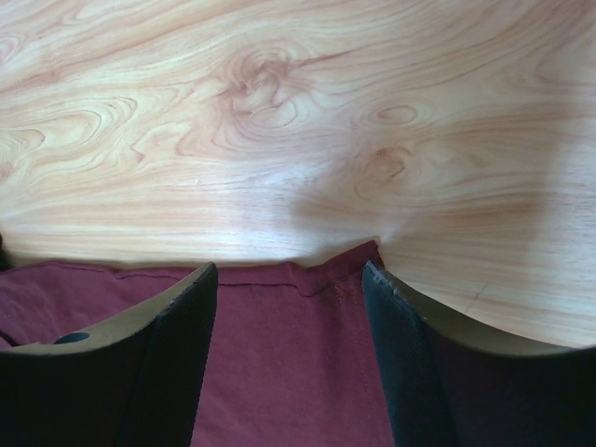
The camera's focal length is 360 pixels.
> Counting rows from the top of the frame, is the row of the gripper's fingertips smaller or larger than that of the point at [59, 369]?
The row number is smaller for the gripper's fingertips.
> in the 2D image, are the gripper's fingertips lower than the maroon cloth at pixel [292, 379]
No.
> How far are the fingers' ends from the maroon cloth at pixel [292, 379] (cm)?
That's about 8.5 centimeters.
